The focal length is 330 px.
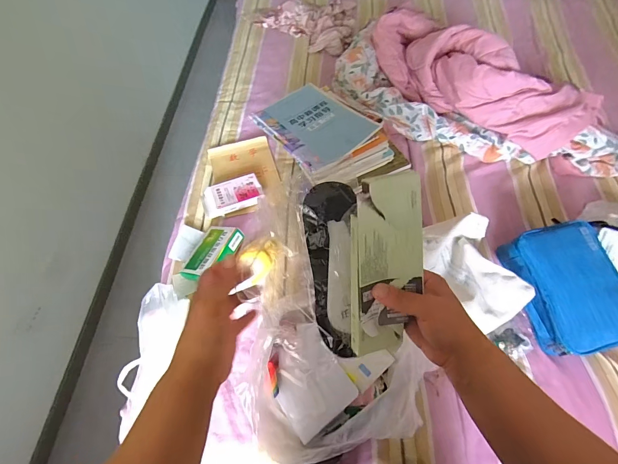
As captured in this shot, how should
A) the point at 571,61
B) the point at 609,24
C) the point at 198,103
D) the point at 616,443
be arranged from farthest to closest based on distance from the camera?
the point at 198,103 → the point at 609,24 → the point at 571,61 → the point at 616,443

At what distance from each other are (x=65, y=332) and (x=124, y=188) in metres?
0.734

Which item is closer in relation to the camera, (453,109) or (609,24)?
(453,109)

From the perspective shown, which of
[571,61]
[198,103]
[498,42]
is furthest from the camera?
[198,103]

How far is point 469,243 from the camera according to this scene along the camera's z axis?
0.787 m

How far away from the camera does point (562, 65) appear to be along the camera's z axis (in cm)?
124.1

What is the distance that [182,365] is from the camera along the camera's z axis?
302 millimetres

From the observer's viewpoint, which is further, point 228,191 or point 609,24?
point 609,24

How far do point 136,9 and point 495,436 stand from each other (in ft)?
7.960

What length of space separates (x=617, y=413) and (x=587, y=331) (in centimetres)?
18.6

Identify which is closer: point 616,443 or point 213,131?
point 616,443

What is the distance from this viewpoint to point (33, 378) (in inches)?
43.86

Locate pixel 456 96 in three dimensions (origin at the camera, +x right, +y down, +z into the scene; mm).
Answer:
(444, -407, 992)

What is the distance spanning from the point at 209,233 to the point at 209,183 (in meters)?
0.190

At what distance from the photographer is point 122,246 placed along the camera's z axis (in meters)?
1.507

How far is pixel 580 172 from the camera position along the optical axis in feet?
3.121

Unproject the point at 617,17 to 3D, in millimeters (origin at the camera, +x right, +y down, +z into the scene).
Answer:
(1302, -904, 1395)

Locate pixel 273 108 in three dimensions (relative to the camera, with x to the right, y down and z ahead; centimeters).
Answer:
(-10.0, -35.0, 94.0)

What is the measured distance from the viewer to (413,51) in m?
1.059

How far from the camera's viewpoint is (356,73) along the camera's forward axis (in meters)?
1.052

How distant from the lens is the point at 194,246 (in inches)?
35.19

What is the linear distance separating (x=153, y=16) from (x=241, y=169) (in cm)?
160.3

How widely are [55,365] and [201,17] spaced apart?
2.195m
